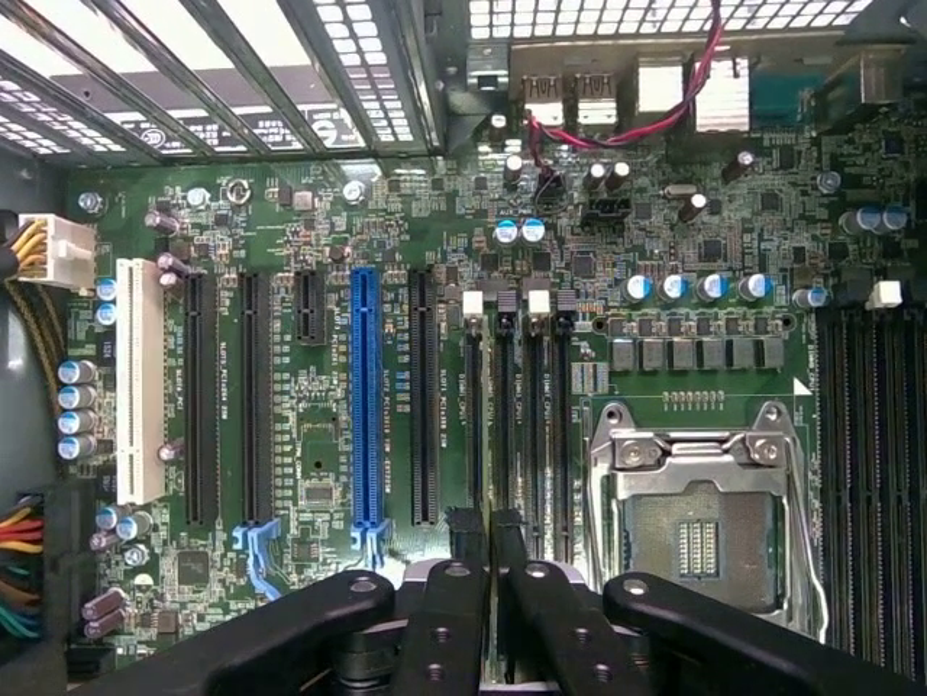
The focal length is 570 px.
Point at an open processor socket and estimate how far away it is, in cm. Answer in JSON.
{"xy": [697, 528], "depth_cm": 20.0}
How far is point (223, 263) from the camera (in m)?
0.212
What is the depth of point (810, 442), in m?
0.201
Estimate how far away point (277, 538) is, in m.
0.208
